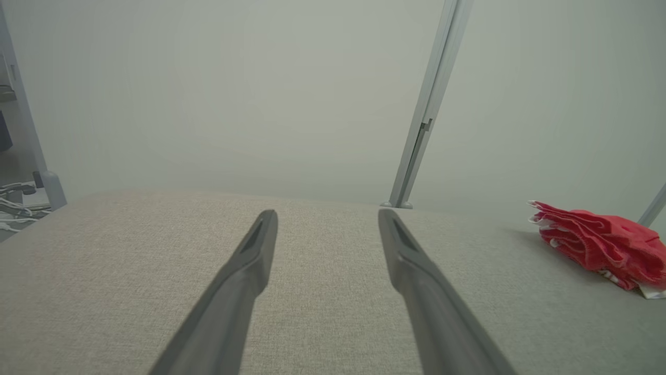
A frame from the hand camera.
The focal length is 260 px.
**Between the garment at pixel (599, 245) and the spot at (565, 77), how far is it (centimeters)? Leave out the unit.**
61.3

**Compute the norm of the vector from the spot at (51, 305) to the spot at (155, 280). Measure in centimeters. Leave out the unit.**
8.0

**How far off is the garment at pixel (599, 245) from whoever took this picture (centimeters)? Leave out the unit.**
33.1

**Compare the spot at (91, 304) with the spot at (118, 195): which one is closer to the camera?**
spot at (91, 304)

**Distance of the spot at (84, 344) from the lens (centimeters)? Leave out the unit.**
18.1

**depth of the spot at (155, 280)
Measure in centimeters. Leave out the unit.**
24.3

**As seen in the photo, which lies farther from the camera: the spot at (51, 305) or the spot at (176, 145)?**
spot at (176, 145)

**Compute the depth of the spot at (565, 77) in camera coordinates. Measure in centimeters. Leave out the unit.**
68.6

